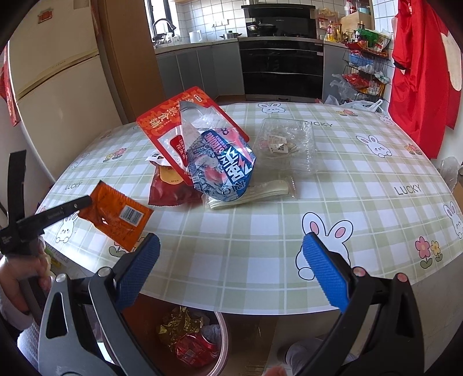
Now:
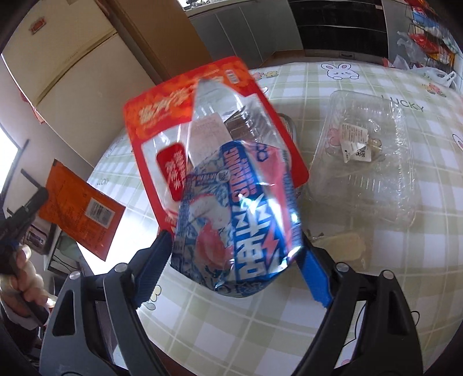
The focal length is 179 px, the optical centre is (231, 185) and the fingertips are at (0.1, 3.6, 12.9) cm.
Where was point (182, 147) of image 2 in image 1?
[181, 137]
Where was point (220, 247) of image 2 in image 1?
[218, 174]
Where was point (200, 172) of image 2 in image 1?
[193, 148]
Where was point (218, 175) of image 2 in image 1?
[204, 146]
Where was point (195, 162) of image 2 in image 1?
[188, 144]
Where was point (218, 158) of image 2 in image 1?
[201, 139]
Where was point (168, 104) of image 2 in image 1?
[167, 116]
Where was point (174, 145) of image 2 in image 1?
[177, 136]
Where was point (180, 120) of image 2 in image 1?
[177, 123]
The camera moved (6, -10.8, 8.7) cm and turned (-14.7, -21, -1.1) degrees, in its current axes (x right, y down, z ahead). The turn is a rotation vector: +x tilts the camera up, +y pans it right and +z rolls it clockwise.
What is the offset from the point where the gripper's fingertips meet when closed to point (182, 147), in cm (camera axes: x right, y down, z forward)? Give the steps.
Same point in image 1: (181, 137)
Lens distortion: small
With the camera's turn undone = (181, 137) rotated by (14.7, 21, 1.1) degrees = (248, 85)
Disparity in x = 248 − 182 = 66 px
Pixels from centre = 248 − 231 = 17 px
Depth = (focal length × move right − pixels from centre × move ahead) ÷ disparity = (179 × 6 − 17 × 8.7) ÷ 66 = (1074 − 147.9) ÷ 66 = 926.1 ÷ 66 = 14.0 cm
Right of the camera ≈ -4.1 cm
Down from the camera ≈ -3.1 cm
From the fingertips = (right, down, depth) − fingertips = (-4.1, -3.1, 14.0) − (0.1, 3.6, 12.9) = (-4.2, -6.7, 1.1) cm
Would closing now pinch that exact spot? no
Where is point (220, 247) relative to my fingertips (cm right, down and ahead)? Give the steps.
Same point in image 1: (218, 174)
Lens distortion: small
With the camera's turn undone = (218, 174) rotated by (14.7, 21, 1.1) degrees = (287, 124)
Disparity in y = 124 − 247 = -123 px
Pixels from centre = 124 − 185 = -61 px
Depth = (focal length × move down − pixels from centre × move ahead) ÷ disparity = (179 × (-10.8) − (-61) × 8.7) ÷ (-123) = (-1933.2 − (-530.7)) ÷ (-123) = -1402.5 ÷ (-123) = 11.4 cm
Right of the camera ≈ -0.8 cm
Down from the camera ≈ 4.2 cm
From the fingertips = (right, down, depth) − fingertips = (-0.8, 4.2, 11.4) − (0.1, 3.6, 12.9) = (-0.9, 0.6, -1.5) cm
Would closing now pinch that exact spot? yes
